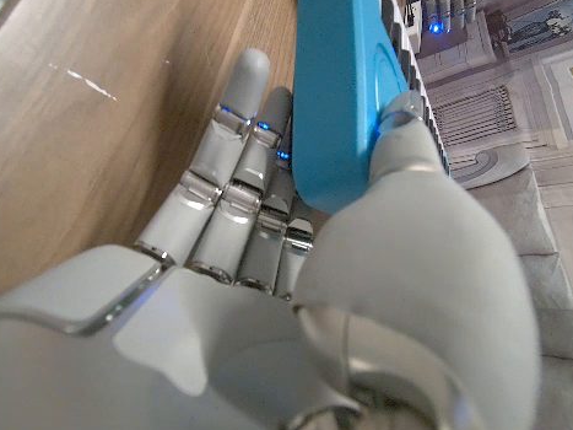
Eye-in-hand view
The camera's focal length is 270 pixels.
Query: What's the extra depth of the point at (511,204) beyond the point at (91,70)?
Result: about 446 mm
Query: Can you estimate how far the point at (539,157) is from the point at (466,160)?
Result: about 145 mm
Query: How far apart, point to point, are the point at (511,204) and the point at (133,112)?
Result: about 754 mm
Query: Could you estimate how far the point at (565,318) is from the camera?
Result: about 492 mm
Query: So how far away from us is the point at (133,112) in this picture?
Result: about 183 mm
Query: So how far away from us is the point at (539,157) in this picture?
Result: about 616 mm
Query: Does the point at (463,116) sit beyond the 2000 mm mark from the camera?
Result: no
